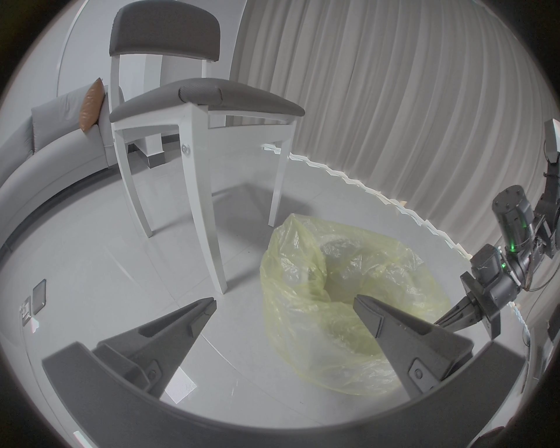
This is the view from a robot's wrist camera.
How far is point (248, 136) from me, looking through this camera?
Approximately 23.1 centimeters.
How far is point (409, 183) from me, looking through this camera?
Approximately 102.0 centimeters.
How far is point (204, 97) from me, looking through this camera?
Approximately 11.4 centimeters.
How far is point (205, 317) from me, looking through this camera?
Approximately 7.9 centimeters.
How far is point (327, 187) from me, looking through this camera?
Approximately 107.8 centimeters.
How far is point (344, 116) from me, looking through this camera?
Approximately 111.0 centimeters.
